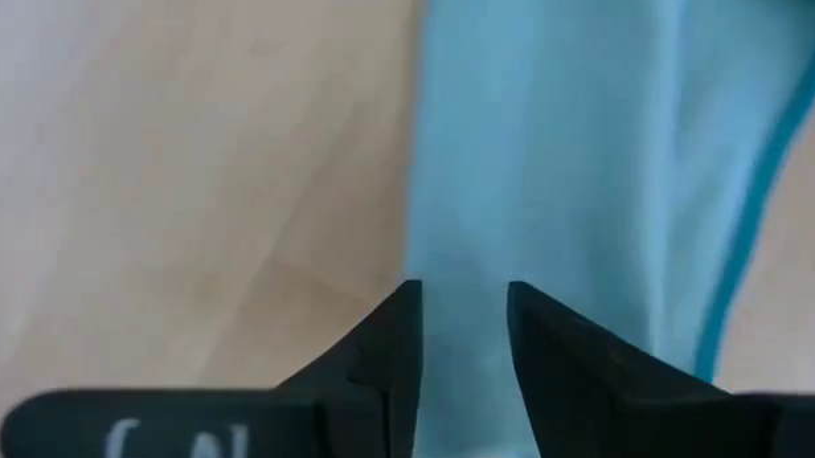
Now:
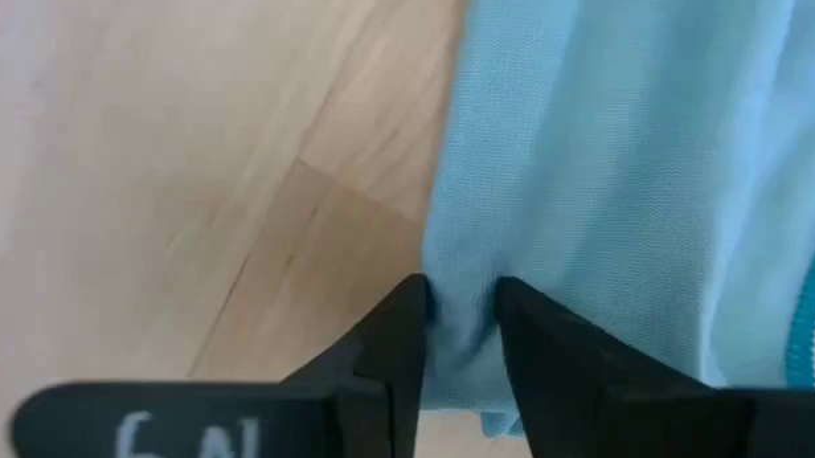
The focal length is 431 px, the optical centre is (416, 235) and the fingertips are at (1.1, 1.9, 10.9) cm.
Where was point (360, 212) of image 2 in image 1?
[326, 298]
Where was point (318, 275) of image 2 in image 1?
[288, 345]
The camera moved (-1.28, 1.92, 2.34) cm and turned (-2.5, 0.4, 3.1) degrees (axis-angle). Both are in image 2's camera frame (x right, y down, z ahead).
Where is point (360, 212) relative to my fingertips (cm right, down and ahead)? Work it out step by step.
Same point in image 1: (326, 298)
Lens distortion: small
Without the rotation = (326, 298) rotated by (2.5, -0.4, -3.1) degrees = (326, 284)
Disparity in y = 284 - 212 = 72 px
Pixels from centre = 284 - 235 = 49 px
Depth = (focal length * move down - pixels from centre * move ahead) / disparity = (431 * 1.92 - 49 * 2.34) / 72 = (827.52 - 114.66) / 72 = 712.86 / 72 = 9.9 cm
Right of the camera = (x - centre x) * depth / focal length = (360 - 416) * 9.9 / 431 = -1.3 cm
Down from the camera = (y - centre y) * depth / focal length = (212 - 235) * 9.9 / 431 = -0.5 cm
From the fingertips = (right, down, depth) - fingertips = (-1.3, -0.5, 9.9) - (1.1, 1.9, 10.9) = (-2.4, -2.4, -1.0) cm
Between the fingers? no
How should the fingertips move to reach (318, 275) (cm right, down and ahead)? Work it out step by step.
Same point in image 1: (288, 345)
Lens distortion: small
Without the rotation = (288, 345) rotated by (2.5, -0.4, -3.1) degrees = (292, 332)
Disparity in y = 332 - 275 = 57 px
Pixels from centre = 332 - 235 = 97 px
Depth = (focal length * move down - pixels from centre * move ahead) / disparity = (431 * 1.92 - 97 * 2.34) / 57 = (827.52 - 226.98) / 57 = 600.54 / 57 = 10.5 cm
Right of the camera = (x - centre x) * depth / focal length = (318 - 416) * 10.5 / 431 = -2.4 cm
Down from the camera = (y - centre y) * depth / focal length = (275 - 235) * 10.5 / 431 = 1.0 cm
From the fingertips = (right, down, depth) - fingertips = (-2.4, 1.0, 10.5) - (1.1, 1.9, 10.9) = (-3.5, -0.9, -0.4) cm
Between the fingers? maybe
